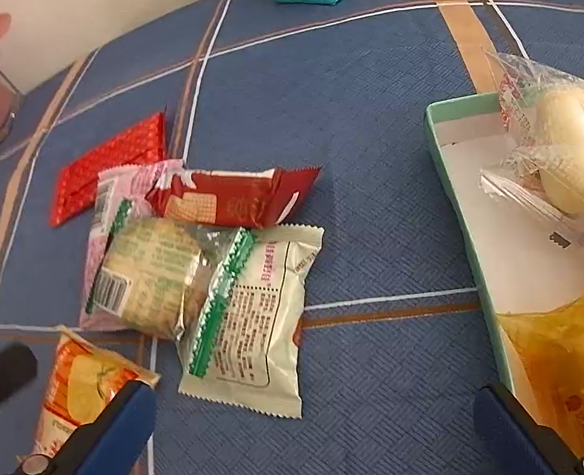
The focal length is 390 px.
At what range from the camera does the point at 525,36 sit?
0.21 meters

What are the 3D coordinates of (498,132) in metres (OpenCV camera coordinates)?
(0.108, -0.058, 0.178)

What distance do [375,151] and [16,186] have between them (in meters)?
0.36

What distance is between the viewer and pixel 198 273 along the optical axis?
0.16m

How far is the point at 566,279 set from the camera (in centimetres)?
13.7

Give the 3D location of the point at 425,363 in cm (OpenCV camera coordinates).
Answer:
(5.5, 5.2, 14.6)

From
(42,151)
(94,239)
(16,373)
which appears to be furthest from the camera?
(42,151)

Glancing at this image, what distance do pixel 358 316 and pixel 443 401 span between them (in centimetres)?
5.3

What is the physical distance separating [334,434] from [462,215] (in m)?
0.10

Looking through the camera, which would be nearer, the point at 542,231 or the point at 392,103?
the point at 542,231

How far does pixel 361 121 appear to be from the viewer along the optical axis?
0.21 metres

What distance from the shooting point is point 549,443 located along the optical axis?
0.06 meters

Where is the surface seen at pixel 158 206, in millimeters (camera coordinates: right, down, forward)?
(-67, -16, 184)

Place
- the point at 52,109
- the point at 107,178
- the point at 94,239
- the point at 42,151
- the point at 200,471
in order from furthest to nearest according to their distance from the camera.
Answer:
the point at 52,109 > the point at 42,151 > the point at 107,178 > the point at 94,239 > the point at 200,471

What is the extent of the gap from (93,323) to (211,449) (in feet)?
0.32

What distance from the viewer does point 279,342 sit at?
155 millimetres

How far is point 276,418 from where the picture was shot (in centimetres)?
15.4

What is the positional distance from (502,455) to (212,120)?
9.82 inches

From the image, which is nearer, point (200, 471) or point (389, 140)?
point (200, 471)

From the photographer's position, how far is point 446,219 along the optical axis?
6.76 inches

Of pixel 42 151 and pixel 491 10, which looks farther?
pixel 42 151

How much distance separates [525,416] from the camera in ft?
0.24

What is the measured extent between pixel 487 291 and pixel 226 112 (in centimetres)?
20.2
